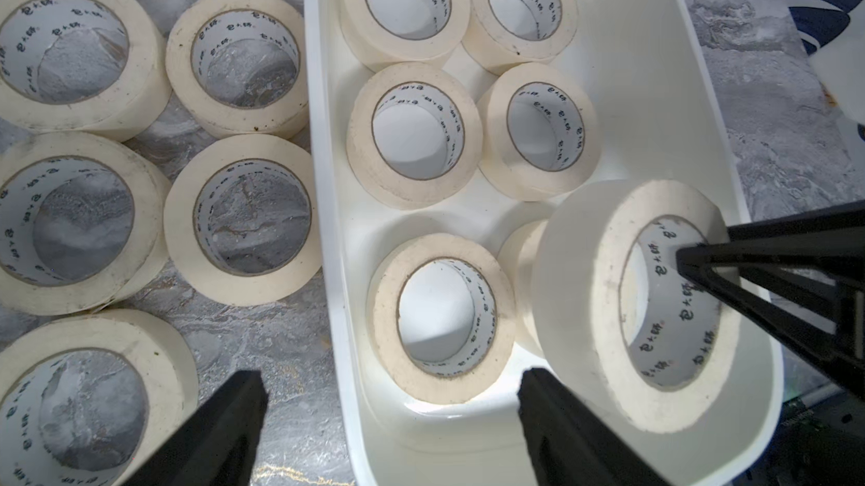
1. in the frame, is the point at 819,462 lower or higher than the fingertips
lower
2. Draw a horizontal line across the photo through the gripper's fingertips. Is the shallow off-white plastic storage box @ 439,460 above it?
no
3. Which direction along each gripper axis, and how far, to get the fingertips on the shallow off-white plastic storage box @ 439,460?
3.6 cm to the right, then 20.0 cm down, then 8.8 cm forward
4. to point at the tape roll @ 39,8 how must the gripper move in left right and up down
25.3 cm to the left, then 8.7 cm up
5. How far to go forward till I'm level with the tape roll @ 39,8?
approx. 21.6 cm
